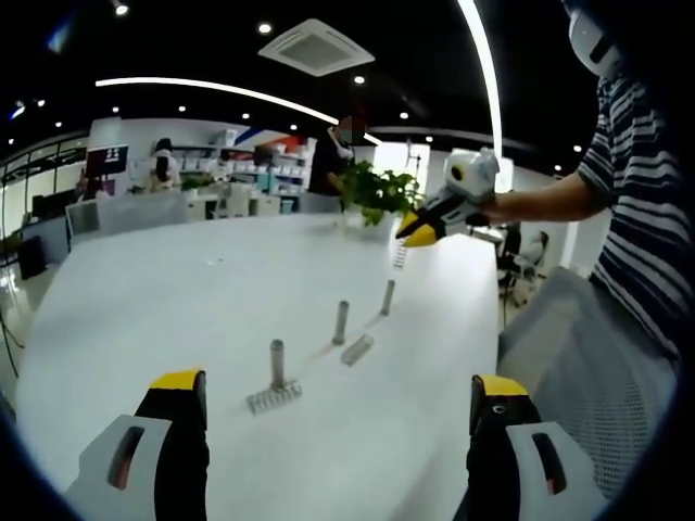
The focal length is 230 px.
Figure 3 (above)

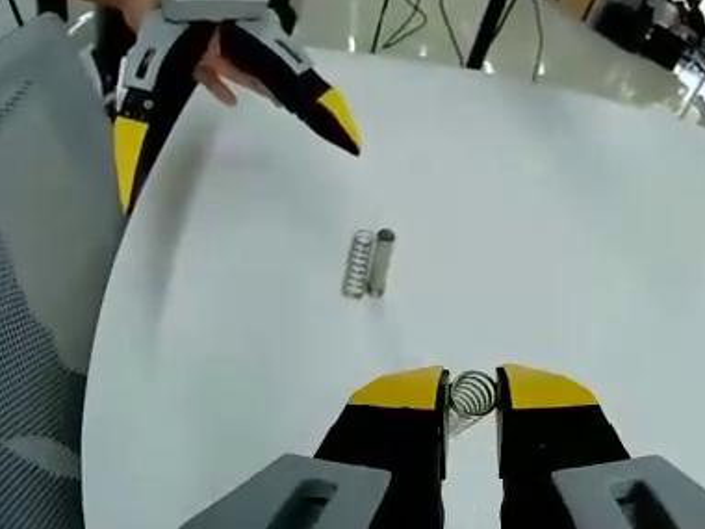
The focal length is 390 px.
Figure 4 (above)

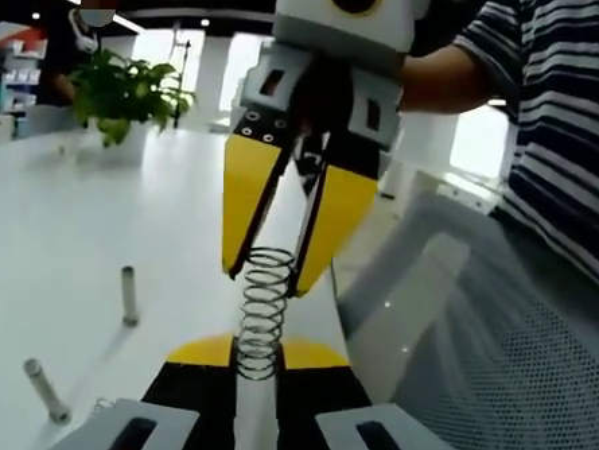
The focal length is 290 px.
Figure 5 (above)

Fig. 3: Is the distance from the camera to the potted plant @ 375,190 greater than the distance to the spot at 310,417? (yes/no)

yes

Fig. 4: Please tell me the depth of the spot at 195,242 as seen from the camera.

about 11.4 inches

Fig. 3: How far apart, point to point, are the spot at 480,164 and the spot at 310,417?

about 14.1 inches

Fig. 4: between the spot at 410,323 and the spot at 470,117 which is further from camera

the spot at 470,117

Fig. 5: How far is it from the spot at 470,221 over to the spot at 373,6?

about 8.3 inches

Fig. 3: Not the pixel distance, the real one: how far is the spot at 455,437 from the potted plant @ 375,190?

about 34.3 inches

